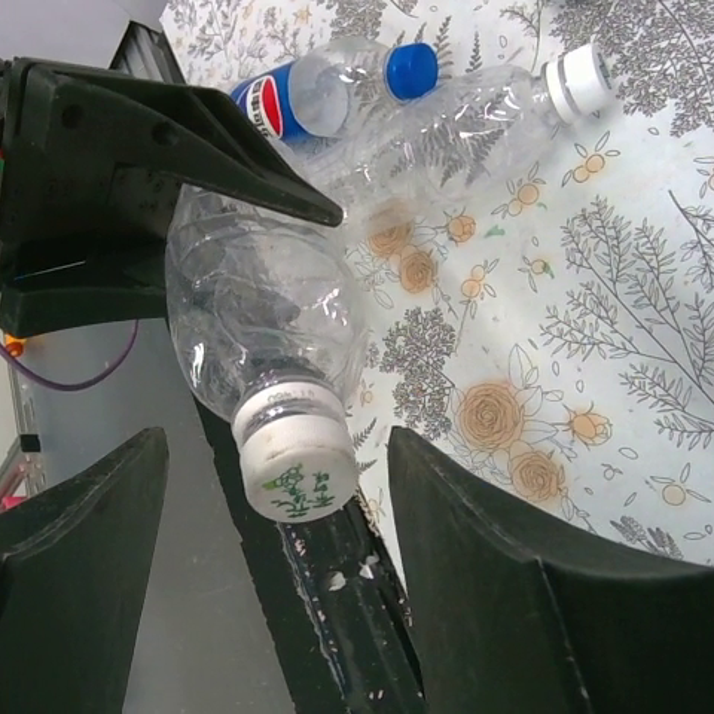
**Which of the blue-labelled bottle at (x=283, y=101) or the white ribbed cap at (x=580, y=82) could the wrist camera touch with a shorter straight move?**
The white ribbed cap.

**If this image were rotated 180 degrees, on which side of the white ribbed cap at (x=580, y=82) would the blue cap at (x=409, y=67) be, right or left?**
Right.

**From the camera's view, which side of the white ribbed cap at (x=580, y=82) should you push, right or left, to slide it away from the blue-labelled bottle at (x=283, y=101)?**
Left.

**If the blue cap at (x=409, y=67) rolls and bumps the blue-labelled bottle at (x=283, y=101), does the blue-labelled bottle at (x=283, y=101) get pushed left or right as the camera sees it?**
Left.

